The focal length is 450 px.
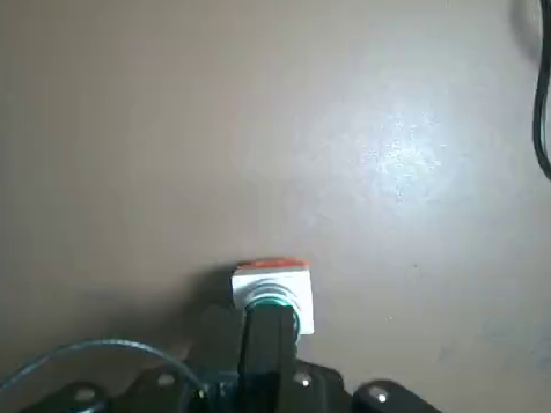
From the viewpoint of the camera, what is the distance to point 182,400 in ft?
0.313

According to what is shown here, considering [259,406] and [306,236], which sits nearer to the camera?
[259,406]

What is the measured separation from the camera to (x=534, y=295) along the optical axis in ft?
0.830

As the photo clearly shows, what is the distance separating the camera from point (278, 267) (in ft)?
0.734

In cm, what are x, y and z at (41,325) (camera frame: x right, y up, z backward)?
(-13.7, -7.0, -26.3)

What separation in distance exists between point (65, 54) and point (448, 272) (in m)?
0.248

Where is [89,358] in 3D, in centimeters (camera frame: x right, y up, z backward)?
(-10.9, -8.9, -26.5)

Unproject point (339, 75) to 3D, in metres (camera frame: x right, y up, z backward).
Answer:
(0.035, 0.072, -0.244)

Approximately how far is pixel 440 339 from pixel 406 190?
88 millimetres

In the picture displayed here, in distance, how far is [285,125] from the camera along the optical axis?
247 mm

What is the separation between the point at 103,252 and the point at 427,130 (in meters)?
0.196

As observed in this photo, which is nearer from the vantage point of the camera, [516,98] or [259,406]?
[259,406]

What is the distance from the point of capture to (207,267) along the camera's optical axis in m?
0.257

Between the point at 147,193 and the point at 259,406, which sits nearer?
the point at 259,406

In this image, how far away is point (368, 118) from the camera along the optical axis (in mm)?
246

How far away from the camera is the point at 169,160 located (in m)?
0.251

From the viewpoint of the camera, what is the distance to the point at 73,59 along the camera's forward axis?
0.810 feet

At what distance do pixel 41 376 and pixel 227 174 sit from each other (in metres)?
0.164

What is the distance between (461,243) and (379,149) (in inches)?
2.77

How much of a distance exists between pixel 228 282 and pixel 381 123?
12.4 centimetres

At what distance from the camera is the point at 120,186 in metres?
0.254
